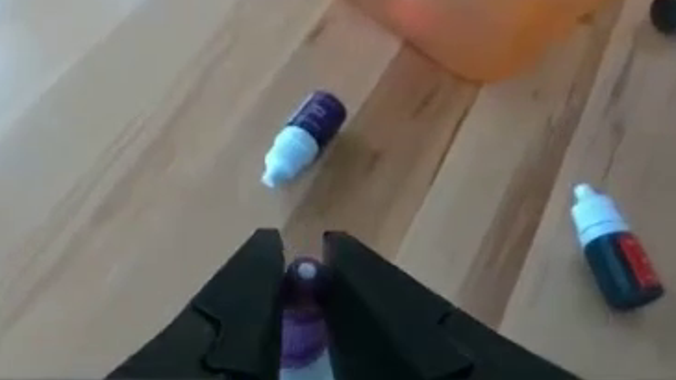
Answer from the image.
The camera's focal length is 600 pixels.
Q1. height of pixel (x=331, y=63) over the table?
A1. 0.0cm.

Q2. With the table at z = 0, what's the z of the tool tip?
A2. 11.7cm.

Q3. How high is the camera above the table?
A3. 21.9cm.

